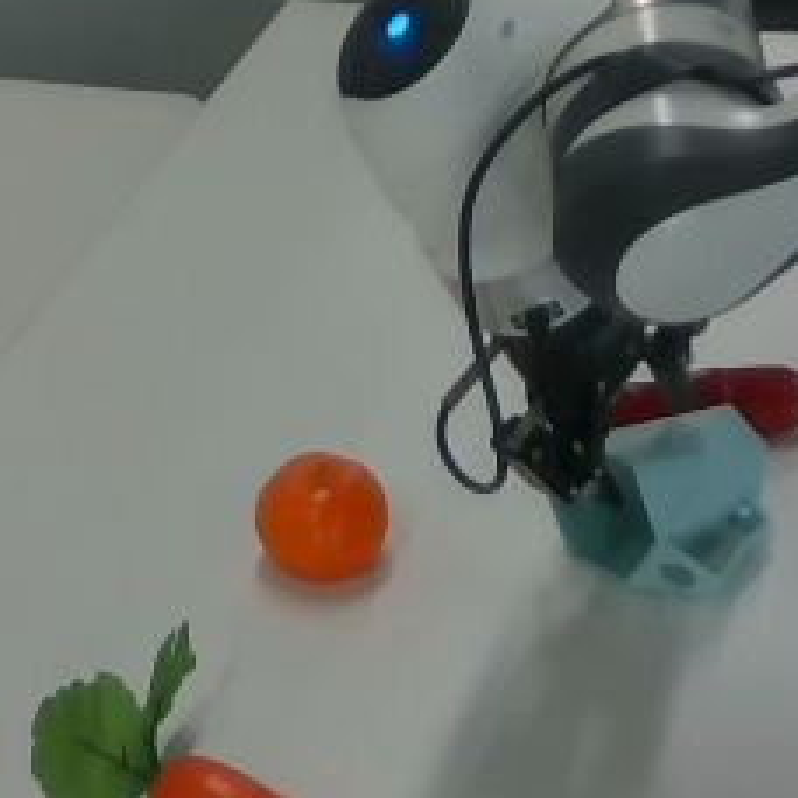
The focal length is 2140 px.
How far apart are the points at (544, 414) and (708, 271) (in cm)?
24.0
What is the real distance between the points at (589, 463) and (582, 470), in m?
0.007
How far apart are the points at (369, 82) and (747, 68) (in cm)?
15.7
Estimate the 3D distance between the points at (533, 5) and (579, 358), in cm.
20.8
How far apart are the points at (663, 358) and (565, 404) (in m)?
0.069
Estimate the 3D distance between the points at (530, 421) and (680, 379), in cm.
11.0
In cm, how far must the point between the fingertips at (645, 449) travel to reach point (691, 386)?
4.3
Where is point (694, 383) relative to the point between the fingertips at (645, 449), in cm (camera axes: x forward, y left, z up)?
-0.9, -2.5, 3.6
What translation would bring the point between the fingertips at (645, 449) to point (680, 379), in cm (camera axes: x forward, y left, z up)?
-2.7, -1.3, 3.6
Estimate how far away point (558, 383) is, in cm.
107.8
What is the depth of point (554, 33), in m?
0.911
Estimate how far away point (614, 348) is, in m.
1.061
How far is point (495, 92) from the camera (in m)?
0.917
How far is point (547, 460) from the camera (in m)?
1.108
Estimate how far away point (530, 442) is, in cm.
109.6
